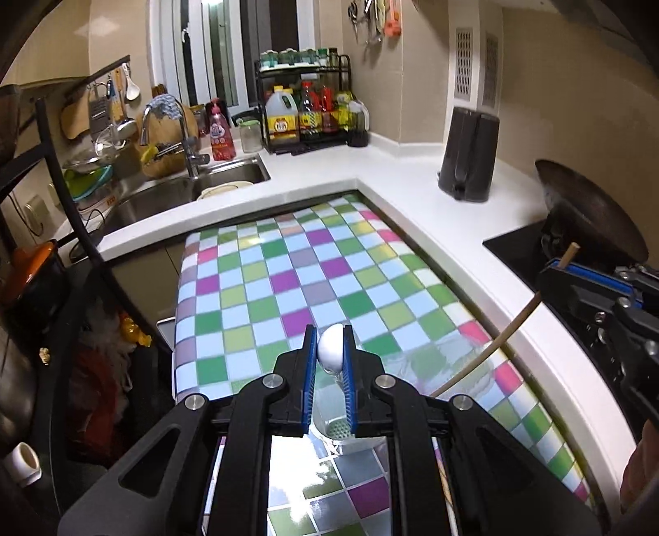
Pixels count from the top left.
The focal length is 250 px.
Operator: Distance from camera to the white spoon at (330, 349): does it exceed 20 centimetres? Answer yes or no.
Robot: No.
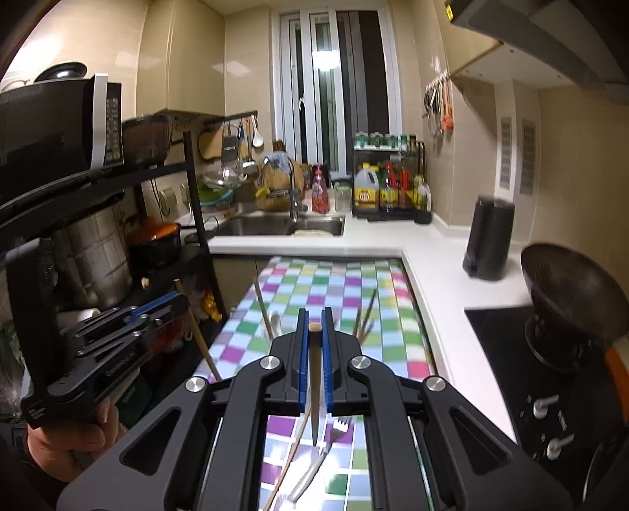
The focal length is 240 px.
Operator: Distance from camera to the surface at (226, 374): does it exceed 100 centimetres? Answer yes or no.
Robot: No.
